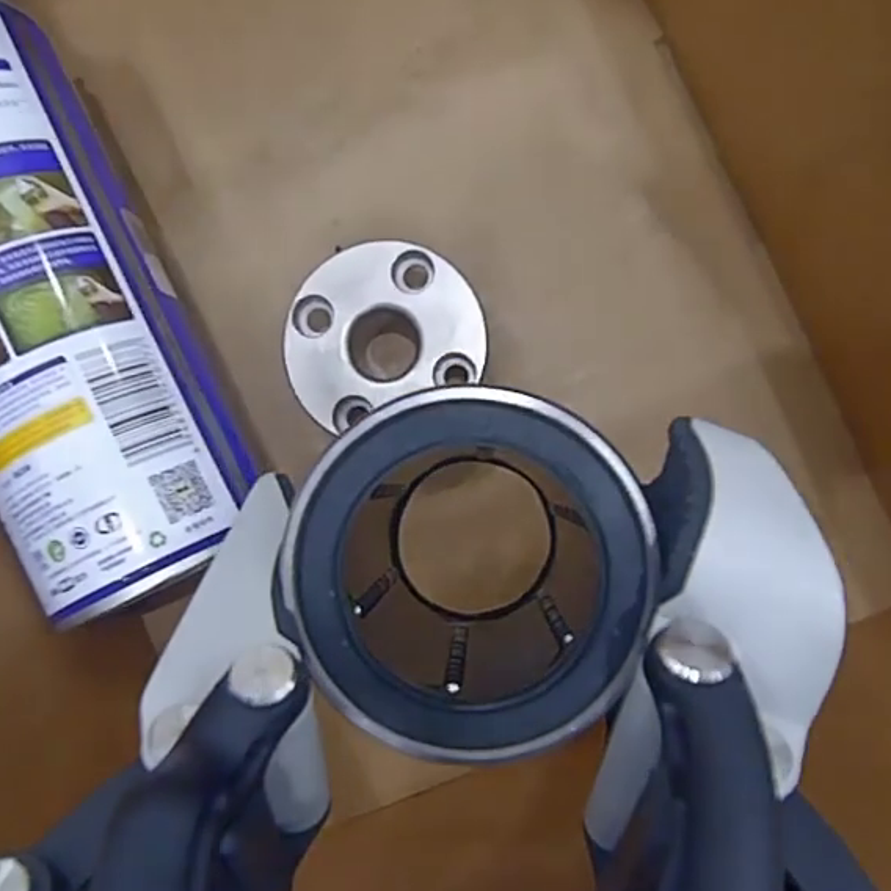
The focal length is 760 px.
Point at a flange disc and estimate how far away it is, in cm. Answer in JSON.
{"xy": [386, 334], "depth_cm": 21.5}
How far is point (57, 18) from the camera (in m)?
0.224
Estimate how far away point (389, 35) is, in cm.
21.5
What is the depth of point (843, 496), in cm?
21.2
